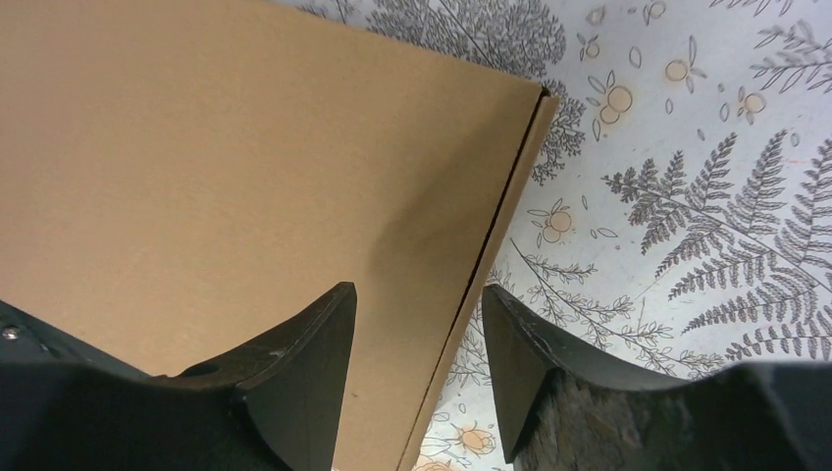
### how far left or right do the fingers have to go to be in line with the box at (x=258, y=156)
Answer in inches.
Left: 2.5 in

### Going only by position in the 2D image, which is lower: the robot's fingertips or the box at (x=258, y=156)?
The robot's fingertips

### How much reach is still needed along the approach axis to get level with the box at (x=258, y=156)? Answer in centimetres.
About 5.1 cm

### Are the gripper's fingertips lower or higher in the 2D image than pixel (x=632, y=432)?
Higher

